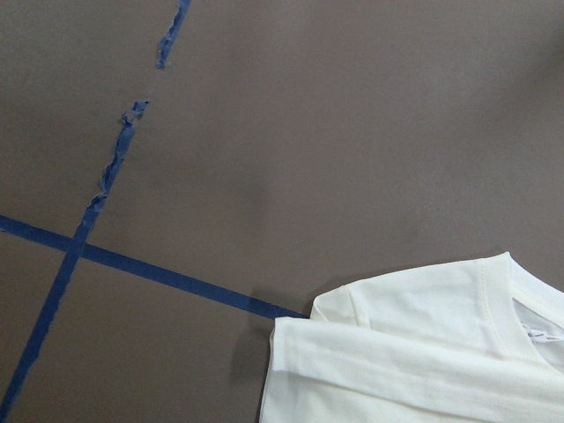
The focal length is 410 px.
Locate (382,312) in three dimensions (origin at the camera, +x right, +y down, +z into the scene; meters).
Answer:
(0.071, 0.070, 0.293)

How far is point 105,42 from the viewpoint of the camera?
306 millimetres

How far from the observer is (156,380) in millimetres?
268

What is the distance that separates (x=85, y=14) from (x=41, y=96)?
0.237 feet

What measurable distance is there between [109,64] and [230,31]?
0.095 metres

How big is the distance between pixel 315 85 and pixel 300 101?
0.063ft

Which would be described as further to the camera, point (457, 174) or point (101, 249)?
point (457, 174)

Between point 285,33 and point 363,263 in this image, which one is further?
point 285,33

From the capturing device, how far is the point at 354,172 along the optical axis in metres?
0.312

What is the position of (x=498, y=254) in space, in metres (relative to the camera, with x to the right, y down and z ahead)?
(0.166, 0.031, 0.315)

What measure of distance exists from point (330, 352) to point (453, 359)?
0.092 meters

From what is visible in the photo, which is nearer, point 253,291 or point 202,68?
point 253,291

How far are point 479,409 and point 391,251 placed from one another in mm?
126

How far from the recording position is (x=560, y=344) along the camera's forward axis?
307 mm

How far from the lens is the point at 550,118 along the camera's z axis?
0.344 m

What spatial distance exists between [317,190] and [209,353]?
0.137m

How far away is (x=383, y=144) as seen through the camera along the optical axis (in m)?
0.319

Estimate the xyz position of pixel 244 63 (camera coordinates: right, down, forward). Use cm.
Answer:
(-2.9, -11.6, 31.7)

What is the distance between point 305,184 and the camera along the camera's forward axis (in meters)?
0.305

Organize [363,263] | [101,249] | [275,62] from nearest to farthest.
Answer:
1. [101,249]
2. [363,263]
3. [275,62]

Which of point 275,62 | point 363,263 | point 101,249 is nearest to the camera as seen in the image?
point 101,249

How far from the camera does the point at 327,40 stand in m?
0.330

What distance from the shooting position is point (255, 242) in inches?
11.51
